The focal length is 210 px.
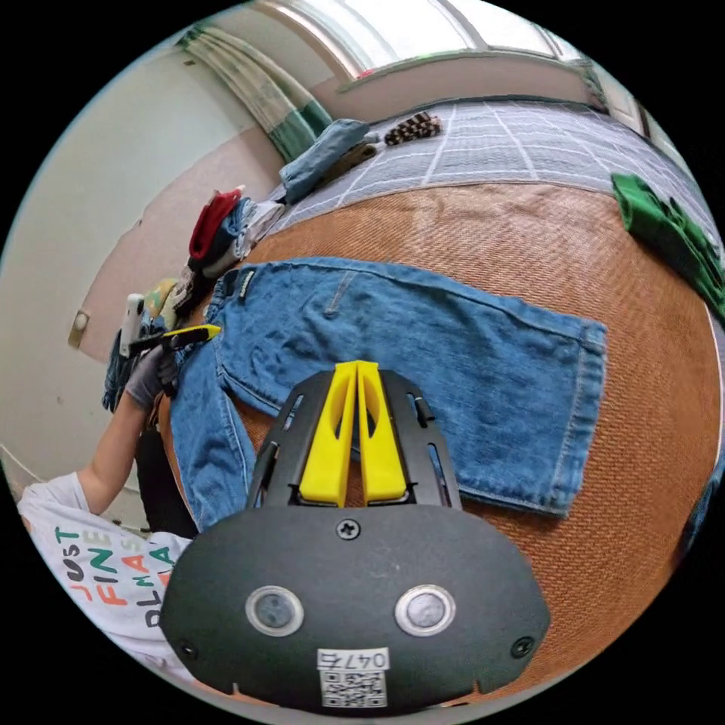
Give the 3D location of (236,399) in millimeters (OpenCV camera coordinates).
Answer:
(-170, 40, 248)

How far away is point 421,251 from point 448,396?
16.8 centimetres

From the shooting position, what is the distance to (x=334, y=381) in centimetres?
10.4

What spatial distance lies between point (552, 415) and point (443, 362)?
92 mm

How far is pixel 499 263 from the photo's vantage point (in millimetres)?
167

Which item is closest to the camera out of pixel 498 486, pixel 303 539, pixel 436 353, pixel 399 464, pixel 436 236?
pixel 303 539

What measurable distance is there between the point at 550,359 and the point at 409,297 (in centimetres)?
13.6

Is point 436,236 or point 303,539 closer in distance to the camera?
point 303,539

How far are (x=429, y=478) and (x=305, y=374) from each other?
0.177 meters

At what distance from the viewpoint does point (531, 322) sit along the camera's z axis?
5.39 inches

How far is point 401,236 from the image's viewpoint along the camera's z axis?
0.241m

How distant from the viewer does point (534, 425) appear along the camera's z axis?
11.4cm

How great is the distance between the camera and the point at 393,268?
0.222 meters

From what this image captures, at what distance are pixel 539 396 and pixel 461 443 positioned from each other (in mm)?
66

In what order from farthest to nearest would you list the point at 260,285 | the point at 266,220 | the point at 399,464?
the point at 266,220 > the point at 260,285 > the point at 399,464

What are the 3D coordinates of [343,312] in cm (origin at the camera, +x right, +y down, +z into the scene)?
(-2.4, -6.3, 22.7)

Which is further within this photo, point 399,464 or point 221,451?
point 221,451

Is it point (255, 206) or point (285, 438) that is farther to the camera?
point (255, 206)

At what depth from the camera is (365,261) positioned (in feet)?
0.813

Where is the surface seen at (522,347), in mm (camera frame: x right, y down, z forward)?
(120, -16, 135)

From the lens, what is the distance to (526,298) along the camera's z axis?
14.5cm

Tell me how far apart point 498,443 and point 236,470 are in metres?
0.250

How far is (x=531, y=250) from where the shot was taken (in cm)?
15.4
